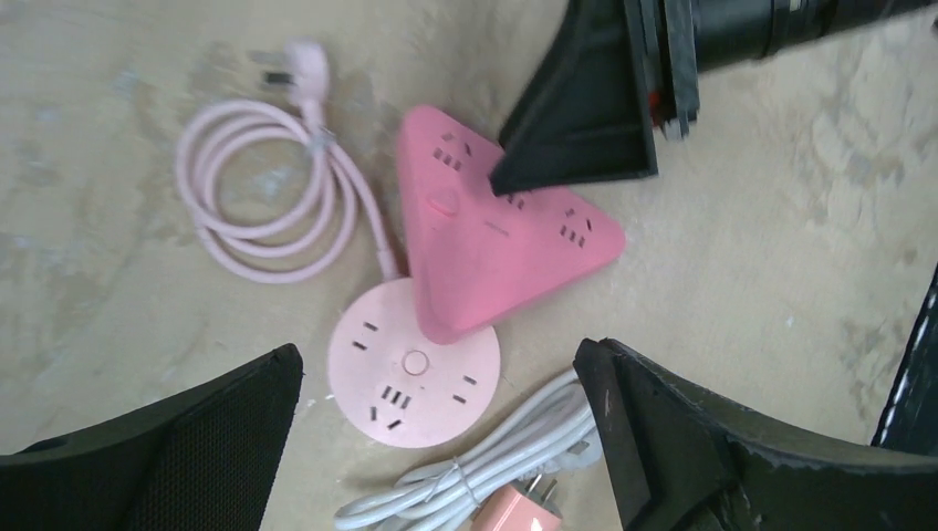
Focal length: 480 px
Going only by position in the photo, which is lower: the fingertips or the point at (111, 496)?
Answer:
The point at (111, 496).
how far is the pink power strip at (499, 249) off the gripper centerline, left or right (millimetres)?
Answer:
Right by 21 millimetres.
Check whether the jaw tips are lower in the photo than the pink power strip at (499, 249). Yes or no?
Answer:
Yes.
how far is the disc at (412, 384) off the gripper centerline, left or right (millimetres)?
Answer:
Left by 32 millimetres.
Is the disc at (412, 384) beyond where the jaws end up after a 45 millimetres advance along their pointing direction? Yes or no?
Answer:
Yes.
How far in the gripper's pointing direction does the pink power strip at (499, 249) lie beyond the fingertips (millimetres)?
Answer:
100 millimetres.
